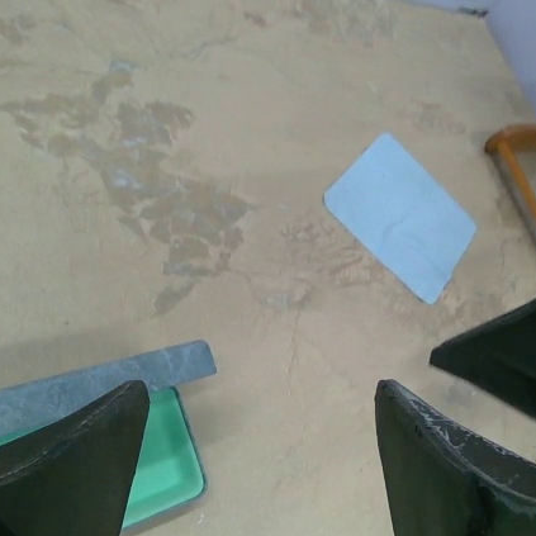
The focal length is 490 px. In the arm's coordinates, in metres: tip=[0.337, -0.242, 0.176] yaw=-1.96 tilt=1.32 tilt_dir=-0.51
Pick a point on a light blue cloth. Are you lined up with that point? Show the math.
Light blue cloth: pixel (387, 199)
Spot straight below the gripper: (147, 466)
Error right in the picture ≈ 0.186 m
Error up in the picture ≈ 0.247 m
Picture right, in the arm's axes = (cos(yaw), sin(yaw)) = (cos(-1.96), sin(-1.96)) = (-0.379, -0.925)
Picture up, in the arm's axes = (-sin(yaw), cos(yaw)) = (0.925, -0.379)
Move = error right × picture right + error up × picture up = 0.186 × (-0.379, -0.925) + 0.247 × (0.925, -0.379) = (0.158, -0.266) m
New position = tip + move = (0.337, -0.242) + (0.158, -0.266) = (0.495, -0.508) m
Distance to move = √(0.158² + (-0.266)²) = 0.309 m
Lined up (within 0.02 m)? 0.309 ≥ 0.02, so no
